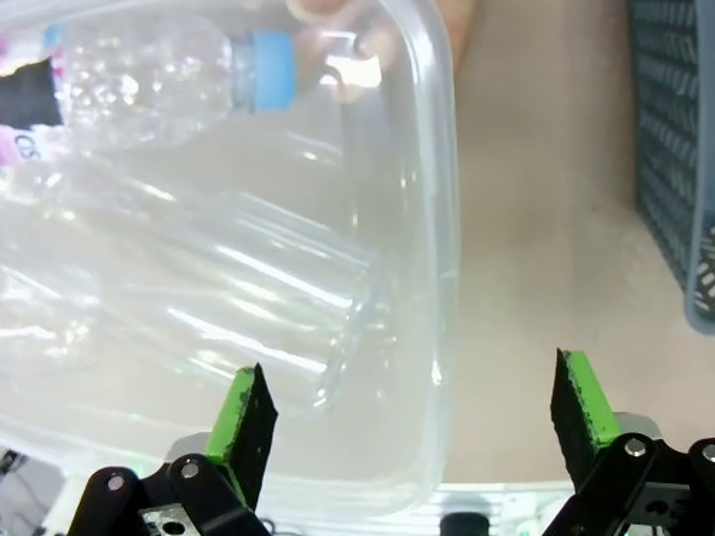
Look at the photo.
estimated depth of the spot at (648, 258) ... 34 centimetres
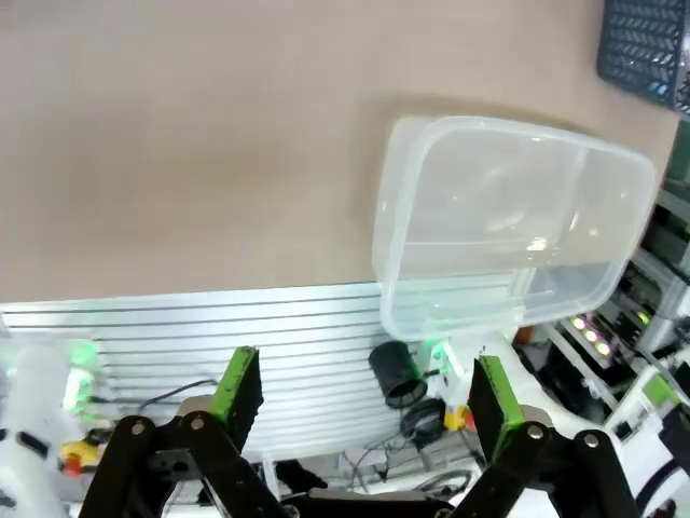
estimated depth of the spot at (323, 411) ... 79 centimetres
